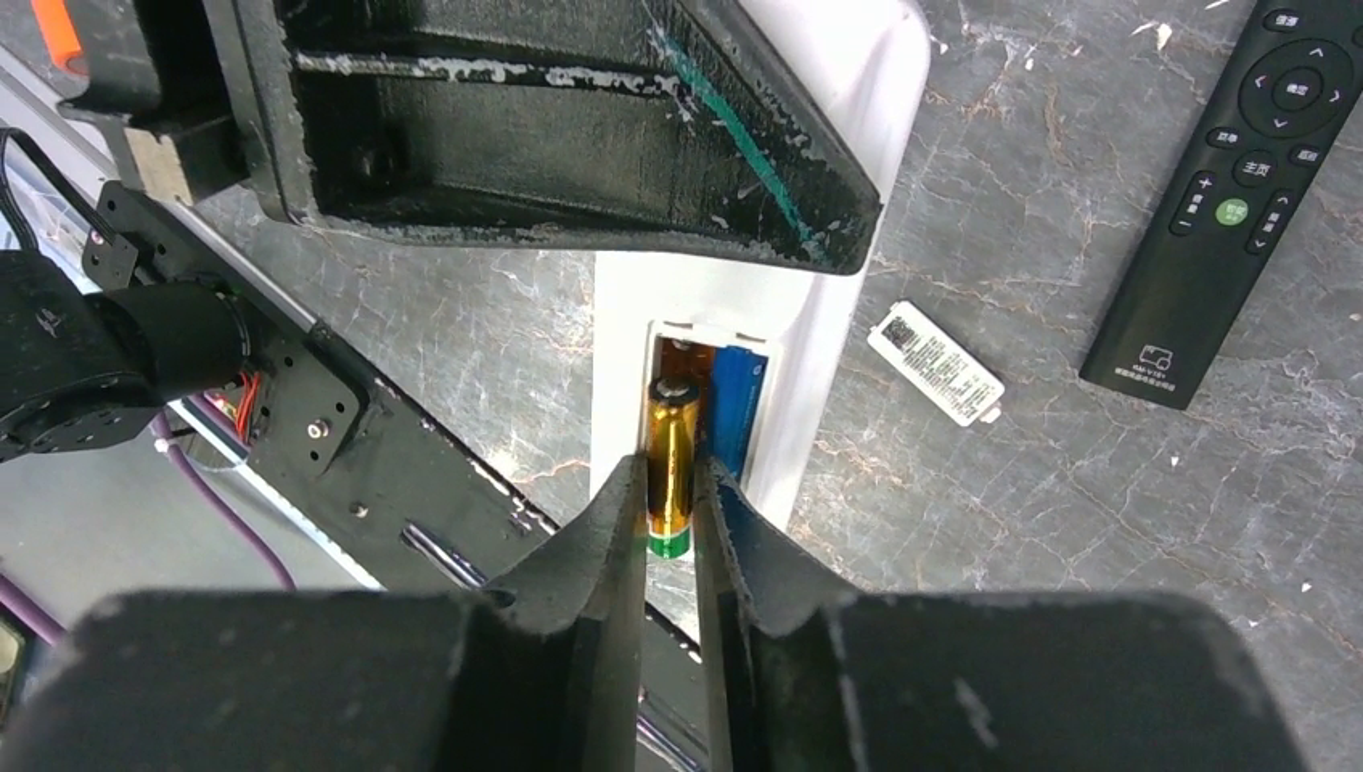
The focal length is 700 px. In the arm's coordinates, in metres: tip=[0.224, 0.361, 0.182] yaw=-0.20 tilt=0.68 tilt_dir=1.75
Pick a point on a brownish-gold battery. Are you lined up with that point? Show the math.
Brownish-gold battery: pixel (674, 393)
Where the gripper would land, going straight down: (670, 466)
Offset right in the image ≈ 0.004 m
Offset up in the image ≈ 0.019 m
Image right, in the arm's axes = (cos(yaw), sin(yaw)) = (cos(-0.20), sin(-0.20)) = (0.980, -0.199)
Image up, in the arm's axes = (-sin(yaw), cos(yaw)) = (0.199, 0.980)
Move = offset right * image right + offset up * image up = 0.004 * (0.980, -0.199) + 0.019 * (0.199, 0.980) = (0.008, 0.018) m
Target = tip + move = (0.224, 0.361) + (0.008, 0.018) = (0.232, 0.379) m
Length of the move = sqrt(0.008^2 + 0.018^2) = 0.01970 m
Lined up (within 0.02 m)? 0.01970 < 0.02, so yes
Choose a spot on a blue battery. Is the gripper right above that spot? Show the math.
Blue battery: pixel (740, 365)
Where the gripper would land, going straight down: (670, 466)
Offset right in the image ≈ 0.016 m
Offset up in the image ≈ 0.025 m
Image right, in the arm's axes = (cos(yaw), sin(yaw)) = (cos(-0.20), sin(-0.20)) = (0.980, -0.199)
Image up, in the arm's axes = (-sin(yaw), cos(yaw)) = (0.199, 0.980)
Move = offset right * image right + offset up * image up = 0.016 * (0.980, -0.199) + 0.025 * (0.199, 0.980) = (0.021, 0.021) m
Target = tip + move = (0.224, 0.361) + (0.021, 0.021) = (0.245, 0.382) m
Length of the move = sqrt(0.021^2 + 0.021^2) = 0.030 m
Lined up (within 0.02 m)? 0.030 >= 0.02, so no
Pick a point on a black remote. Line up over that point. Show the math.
Black remote: pixel (1285, 95)
Where the gripper would land, going straight down: (670, 466)
Offset right in the image ≈ 0.161 m
Offset up in the image ≈ 0.088 m
Image right, in the arm's axes = (cos(yaw), sin(yaw)) = (cos(-0.20), sin(-0.20)) = (0.980, -0.199)
Image up, in the arm's axes = (-sin(yaw), cos(yaw)) = (0.199, 0.980)
Move = offset right * image right + offset up * image up = 0.161 * (0.980, -0.199) + 0.088 * (0.199, 0.980) = (0.175, 0.054) m
Target = tip + move = (0.224, 0.361) + (0.175, 0.054) = (0.399, 0.415) m
Length of the move = sqrt(0.175^2 + 0.054^2) = 0.183 m
Lined up before moving (within 0.02 m)? 0.183 >= 0.02, so no
